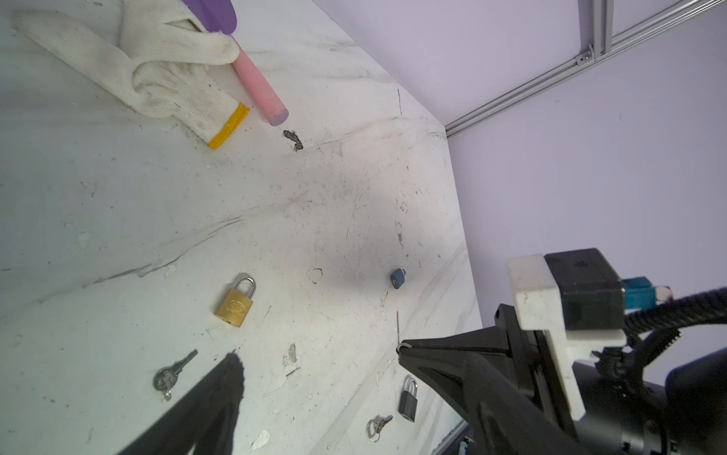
### Loading items starting from the right side of the image, is the blue padlock at (397, 278) loaded after or before the loose key at (170, 375)?
1. before
2. after
1

### Which image direction, right or left, takes a centred tool toward the loose key at (170, 375)?
1. right
2. left
2

### Moving straight at a fixed speed, which of the blue padlock at (397, 278) or the loose key at (170, 375) would take the camera more seconds to touch?
1. the loose key
2. the blue padlock
2

### If a tool sits on the left side of the blue padlock at (397, 278) in the camera's view and pushes it sideways, will the blue padlock at (397, 278) move away from the gripper?
1. yes
2. no
1

